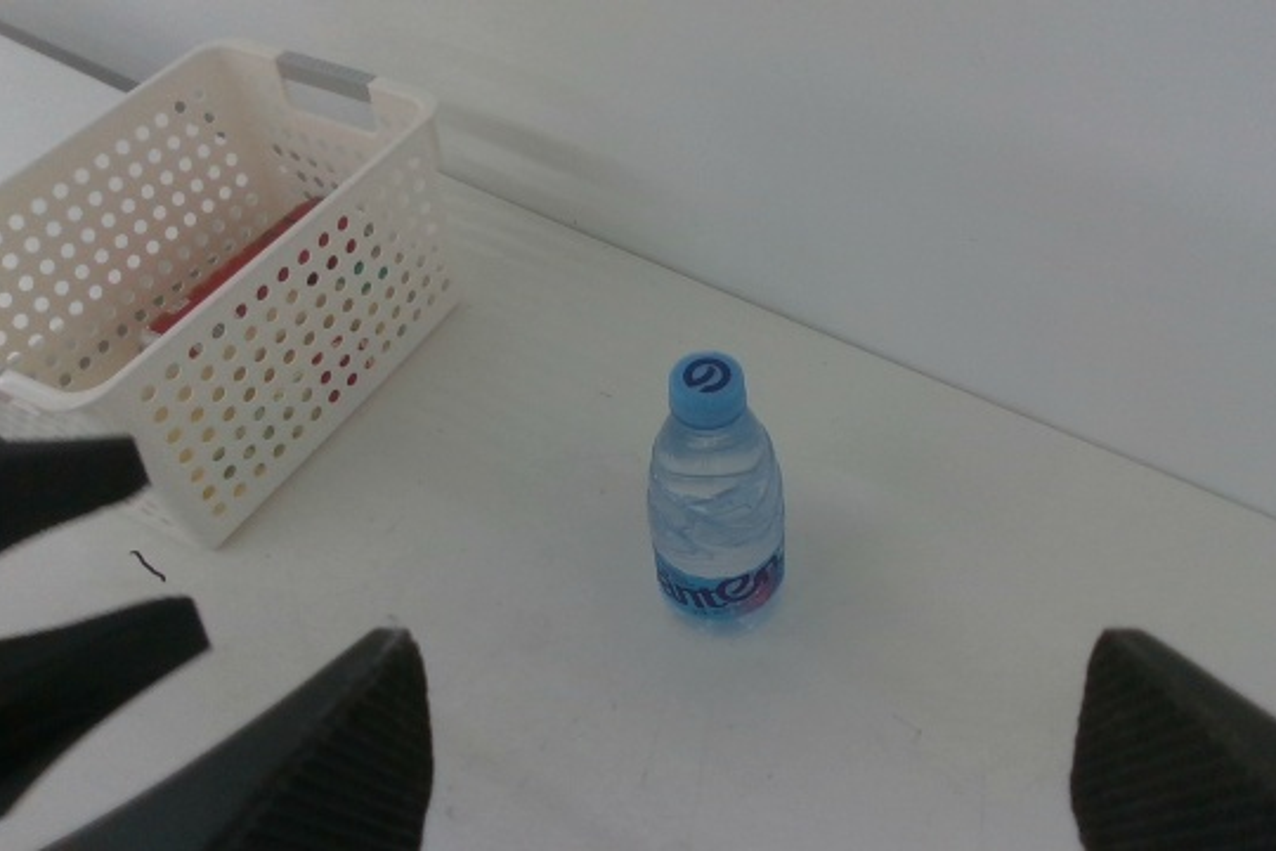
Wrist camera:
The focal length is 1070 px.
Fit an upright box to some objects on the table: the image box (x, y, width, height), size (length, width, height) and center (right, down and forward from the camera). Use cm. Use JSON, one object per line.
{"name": "clear plastic water bottle", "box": [647, 352, 138, 270], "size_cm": [5.8, 4.3, 17.4], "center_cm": [3.7, 4.6, 49.0]}

